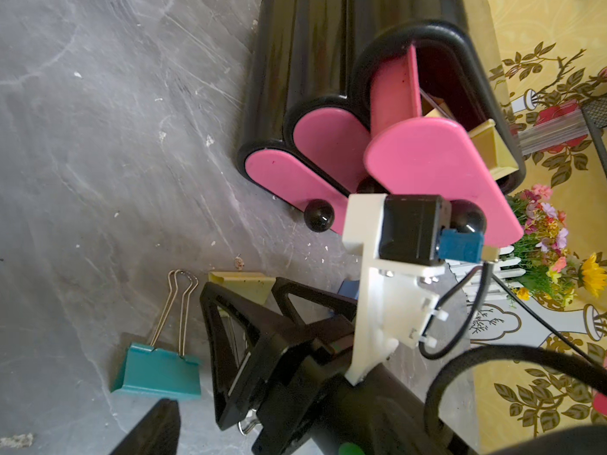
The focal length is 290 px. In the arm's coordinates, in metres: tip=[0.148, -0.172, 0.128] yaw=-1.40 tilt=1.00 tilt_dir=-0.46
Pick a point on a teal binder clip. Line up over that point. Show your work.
Teal binder clip: at (157, 368)
Spot straight below the gripper: (147, 381)
Error right in the image ≈ 0.007 m
Error up in the image ≈ 0.007 m
Image right, in the arm's axes = (cos(yaw), sin(yaw)) = (cos(-1.40), sin(-1.40)) = (0.170, -0.985)
Image up, in the arm's axes = (-sin(yaw), cos(yaw)) = (0.985, 0.170)
Move = error right * image right + error up * image up = 0.007 * (0.170, -0.985) + 0.007 * (0.985, 0.170) = (0.008, -0.006) m
Target = tip + move = (0.148, -0.172) + (0.008, -0.006) = (0.156, -0.178) m
Distance to move = sqrt(0.008^2 + (-0.006)^2) = 0.010 m
Lined up before moving (within 0.02 m)? 0.010 < 0.02, so yes
